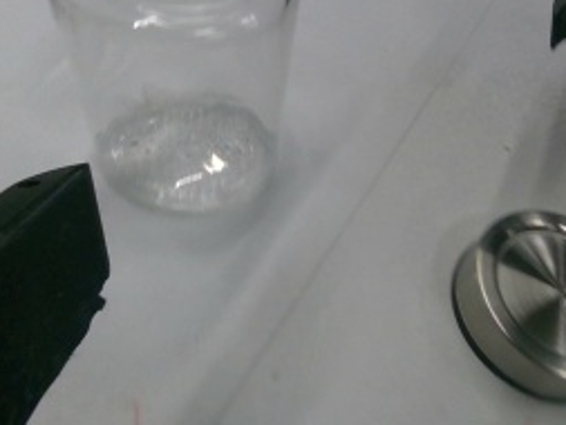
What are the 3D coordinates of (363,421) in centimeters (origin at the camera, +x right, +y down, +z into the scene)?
(2.6, 6.8, 15.4)

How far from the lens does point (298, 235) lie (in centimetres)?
19.4

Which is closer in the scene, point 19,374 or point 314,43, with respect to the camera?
point 19,374

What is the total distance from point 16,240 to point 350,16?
271mm

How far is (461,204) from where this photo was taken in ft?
0.704

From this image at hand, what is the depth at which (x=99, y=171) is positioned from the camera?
20.3cm

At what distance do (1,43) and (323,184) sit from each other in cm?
17.0

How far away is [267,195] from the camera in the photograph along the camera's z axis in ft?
0.673

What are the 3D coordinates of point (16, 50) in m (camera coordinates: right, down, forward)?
(-0.126, -0.077, 0.240)

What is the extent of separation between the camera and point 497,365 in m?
0.164

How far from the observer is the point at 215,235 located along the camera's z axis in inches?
7.49

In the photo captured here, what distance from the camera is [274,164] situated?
0.216m

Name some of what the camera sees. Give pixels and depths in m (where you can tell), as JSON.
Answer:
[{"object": "jar", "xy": [171, 83]}, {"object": "lid", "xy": [540, 300], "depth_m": 0.167}]

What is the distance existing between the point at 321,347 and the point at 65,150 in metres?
0.132

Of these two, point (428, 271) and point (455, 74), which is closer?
point (428, 271)

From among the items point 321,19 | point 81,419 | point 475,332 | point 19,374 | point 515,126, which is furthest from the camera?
point 321,19

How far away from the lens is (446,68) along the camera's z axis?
27.7 cm
